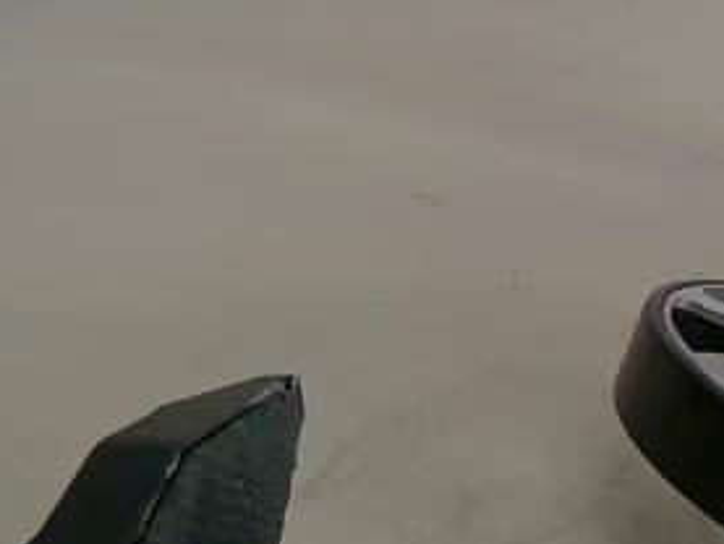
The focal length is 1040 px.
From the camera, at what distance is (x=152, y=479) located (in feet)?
0.246

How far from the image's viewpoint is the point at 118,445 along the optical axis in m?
0.081

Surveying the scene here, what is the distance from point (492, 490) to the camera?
15.7cm

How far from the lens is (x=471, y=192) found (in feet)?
0.854

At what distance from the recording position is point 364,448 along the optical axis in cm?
16.8

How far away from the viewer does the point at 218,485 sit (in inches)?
3.26

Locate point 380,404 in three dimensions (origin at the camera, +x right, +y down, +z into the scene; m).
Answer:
(0.004, 0.023, 0.179)

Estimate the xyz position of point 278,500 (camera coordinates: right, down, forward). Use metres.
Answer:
(-0.008, 0.023, 0.103)

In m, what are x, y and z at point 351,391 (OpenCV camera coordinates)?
(-0.001, 0.021, 0.182)

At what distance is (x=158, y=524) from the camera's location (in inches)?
2.82

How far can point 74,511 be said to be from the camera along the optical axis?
73mm

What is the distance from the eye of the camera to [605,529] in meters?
0.148
